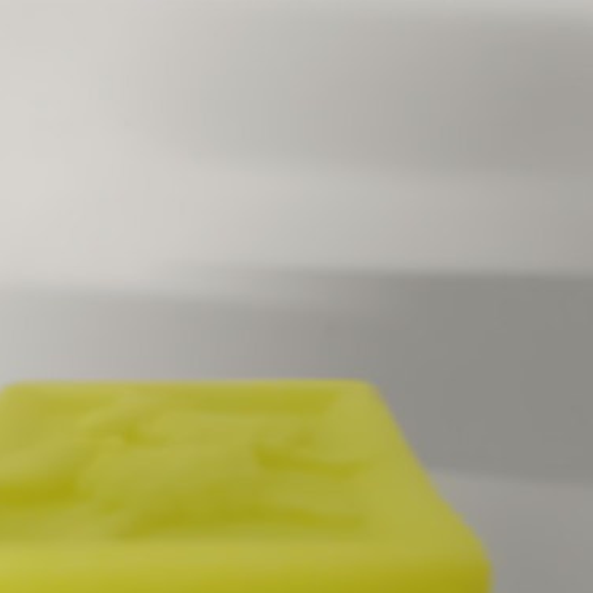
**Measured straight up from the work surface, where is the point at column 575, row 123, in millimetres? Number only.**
0

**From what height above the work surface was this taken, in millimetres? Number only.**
218

